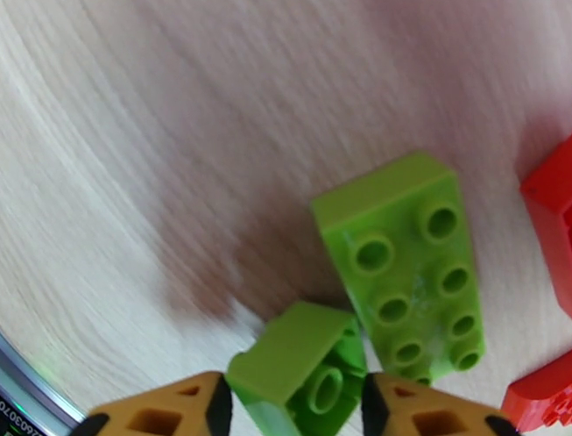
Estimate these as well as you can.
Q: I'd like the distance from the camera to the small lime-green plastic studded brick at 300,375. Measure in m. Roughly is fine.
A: 0.08m
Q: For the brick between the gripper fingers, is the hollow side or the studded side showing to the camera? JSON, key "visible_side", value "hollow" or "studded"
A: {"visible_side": "hollow"}
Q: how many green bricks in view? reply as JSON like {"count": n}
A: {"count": 2}
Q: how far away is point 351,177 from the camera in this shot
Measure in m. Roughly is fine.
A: 0.09m
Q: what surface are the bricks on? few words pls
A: light wood-grain surface
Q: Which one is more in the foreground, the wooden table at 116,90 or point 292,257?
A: The wooden table at 116,90
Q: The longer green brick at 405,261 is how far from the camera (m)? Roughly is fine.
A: 0.08m
